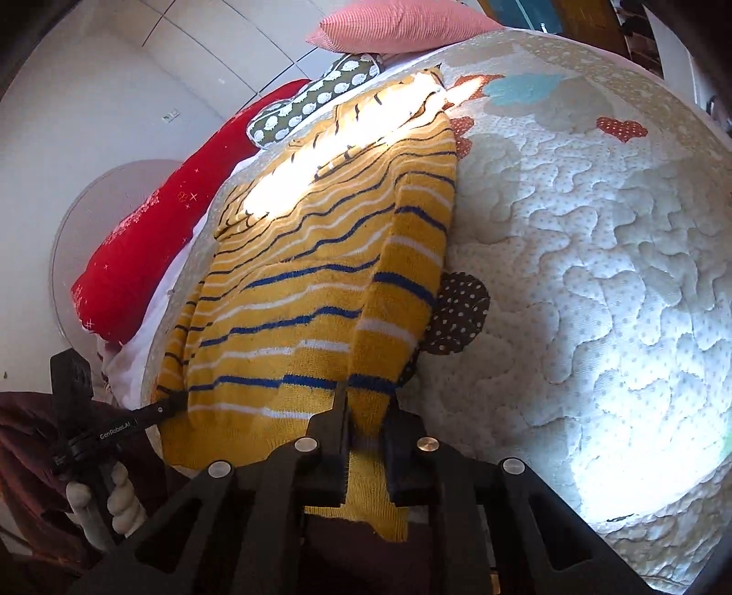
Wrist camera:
Measured from the camera, the surface at (518, 140) is 15.0cm away.
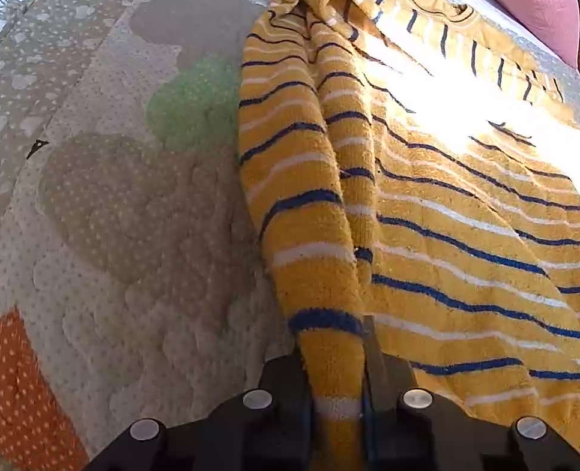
Measured from the camera, the surface at (134, 212) is 16.4cm away.
